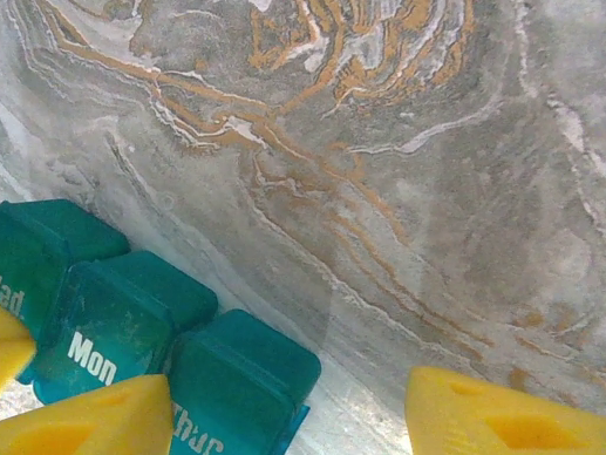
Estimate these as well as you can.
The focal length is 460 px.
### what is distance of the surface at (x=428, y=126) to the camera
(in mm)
92

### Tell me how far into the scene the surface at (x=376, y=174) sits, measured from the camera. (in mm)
97

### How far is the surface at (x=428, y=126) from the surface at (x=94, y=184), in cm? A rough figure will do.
9

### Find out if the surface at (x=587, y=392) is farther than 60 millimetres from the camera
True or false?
True.

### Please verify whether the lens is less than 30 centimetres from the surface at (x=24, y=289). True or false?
True.

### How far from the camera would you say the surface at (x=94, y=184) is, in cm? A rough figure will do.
12

